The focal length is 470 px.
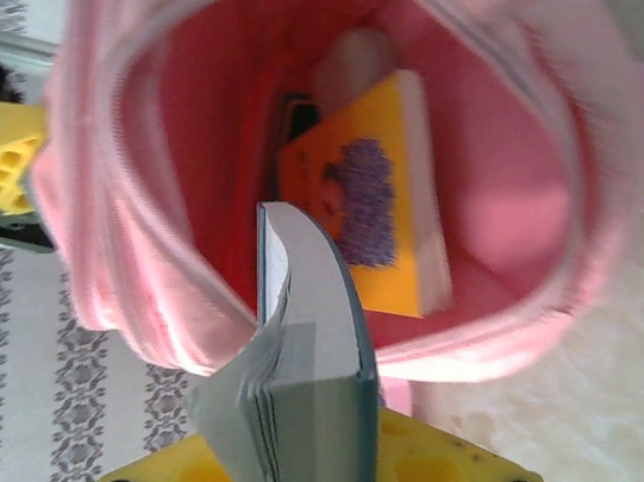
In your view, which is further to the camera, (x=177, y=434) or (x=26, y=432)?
(x=177, y=434)

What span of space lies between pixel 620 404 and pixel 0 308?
0.755 m

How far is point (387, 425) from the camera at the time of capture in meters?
0.080

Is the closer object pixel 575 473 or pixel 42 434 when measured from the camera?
pixel 575 473

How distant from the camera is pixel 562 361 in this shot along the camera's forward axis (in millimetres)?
294

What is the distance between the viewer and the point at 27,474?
66.5 centimetres

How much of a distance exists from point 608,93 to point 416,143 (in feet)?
0.310

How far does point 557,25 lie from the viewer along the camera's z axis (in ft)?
0.595

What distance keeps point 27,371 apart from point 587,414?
0.723 meters

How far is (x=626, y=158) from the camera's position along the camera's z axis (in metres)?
0.185

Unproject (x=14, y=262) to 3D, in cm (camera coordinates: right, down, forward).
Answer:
(-45.4, 3.2, 68.3)

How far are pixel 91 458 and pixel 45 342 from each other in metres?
0.196

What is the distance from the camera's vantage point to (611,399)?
0.268 meters

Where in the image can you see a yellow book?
[368, 200]

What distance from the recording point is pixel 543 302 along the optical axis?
0.205 m

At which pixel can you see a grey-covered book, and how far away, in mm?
(314, 379), 54 mm

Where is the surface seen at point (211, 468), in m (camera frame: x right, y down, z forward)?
(-0.017, 0.035, 0.070)

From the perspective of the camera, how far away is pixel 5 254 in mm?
678
